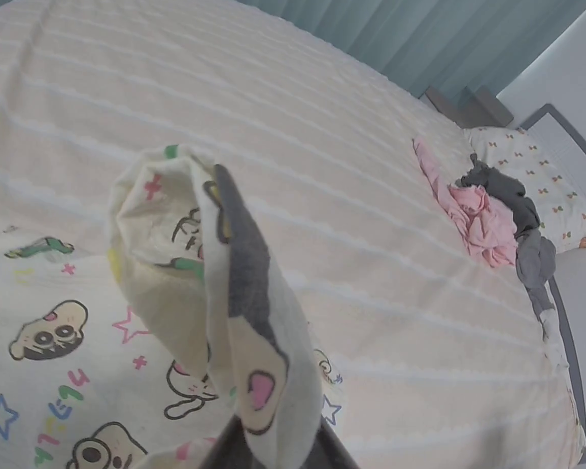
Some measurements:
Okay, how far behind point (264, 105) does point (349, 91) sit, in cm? 23.5
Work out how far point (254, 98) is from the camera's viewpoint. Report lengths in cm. 42.0
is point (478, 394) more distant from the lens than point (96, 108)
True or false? True.
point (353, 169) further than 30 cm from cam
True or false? True.
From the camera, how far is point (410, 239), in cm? 40.4
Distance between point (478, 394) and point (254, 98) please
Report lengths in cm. 58.9
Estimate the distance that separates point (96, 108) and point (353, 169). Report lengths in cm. 38.8
